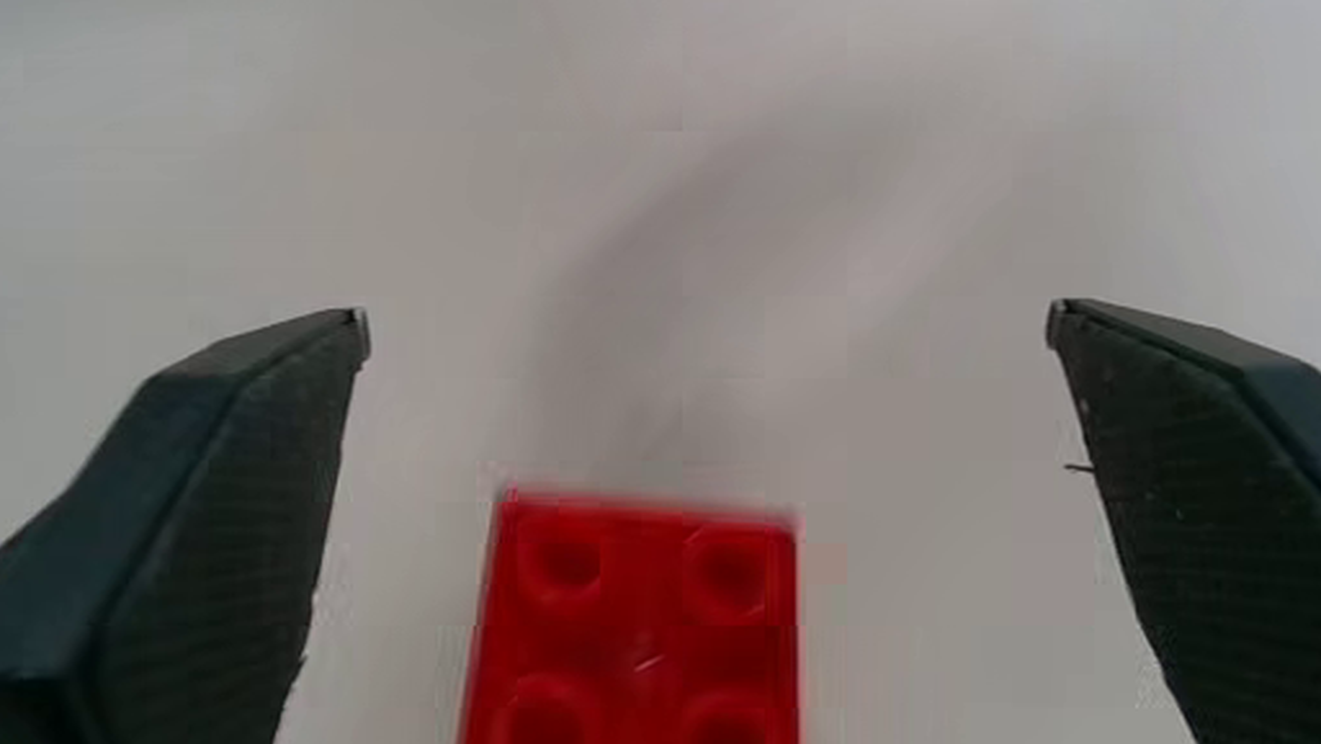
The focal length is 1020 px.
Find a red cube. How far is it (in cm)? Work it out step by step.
Pixel: (634, 704)
Endpoints: (468, 660), (800, 681)
Size in pixels = √((800 − 468)² + (681 − 660)²) = 333 px
Physical size ≈ 3.3 cm
Distance from the camera = focal length × physical size ÷ size in pixels = 1020 × 3.3 ÷ 333 = 10.1 cm
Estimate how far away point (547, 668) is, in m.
0.10
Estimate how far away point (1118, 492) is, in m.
0.09
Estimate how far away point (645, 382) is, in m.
0.16
